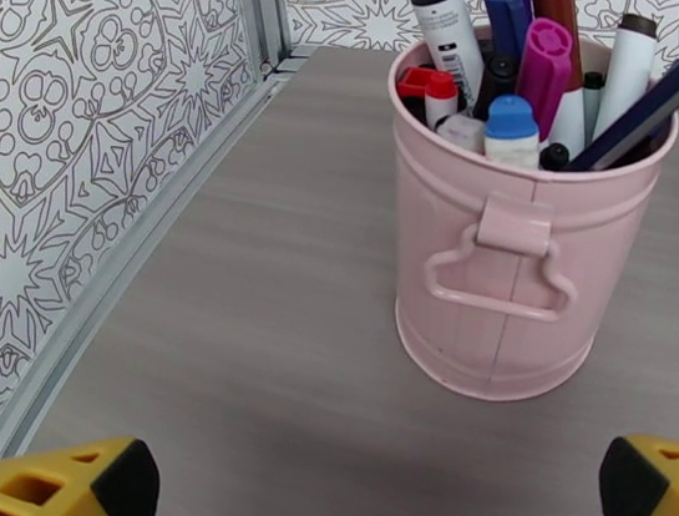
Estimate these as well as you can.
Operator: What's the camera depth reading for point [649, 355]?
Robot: About 203 mm.
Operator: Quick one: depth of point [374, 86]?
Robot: About 385 mm.
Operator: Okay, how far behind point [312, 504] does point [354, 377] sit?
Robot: About 38 mm.
